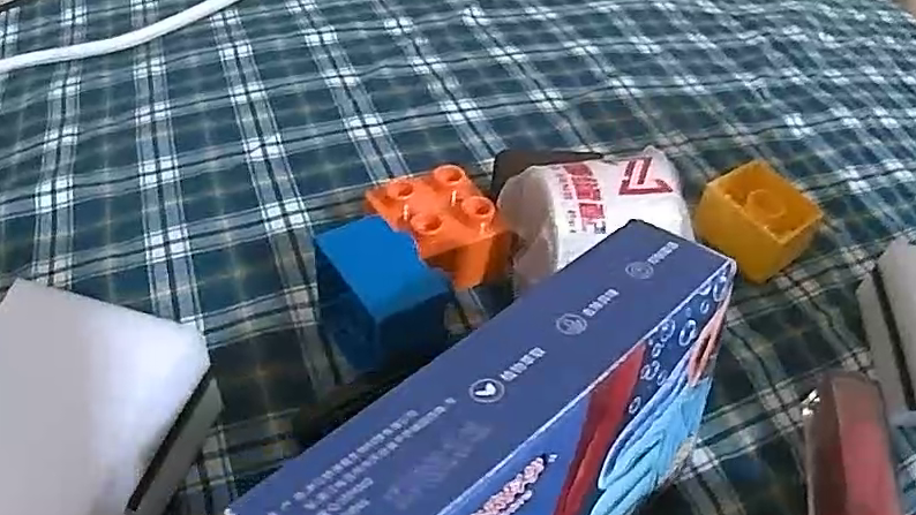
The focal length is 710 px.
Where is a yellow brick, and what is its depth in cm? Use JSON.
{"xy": [761, 221], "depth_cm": 20.2}
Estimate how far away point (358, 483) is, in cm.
9.3
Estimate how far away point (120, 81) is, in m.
0.263
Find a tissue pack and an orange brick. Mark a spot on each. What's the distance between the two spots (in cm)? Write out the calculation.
Tissue pack: at (594, 216), depth ≈ 17.5 cm
Orange brick: at (444, 216), depth ≈ 19.2 cm
Offset in the image plane ≈ 3.8 cm
Depth offset = 19.2 − 17.5 = 1.7 cm
Distance = √(offset in the image plane² + depth offset²) = √(3.8² + 1.7²) = 4.2 cm
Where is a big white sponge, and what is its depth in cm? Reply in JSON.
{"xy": [29, 481], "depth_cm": 12.5}
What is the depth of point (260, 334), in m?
0.186
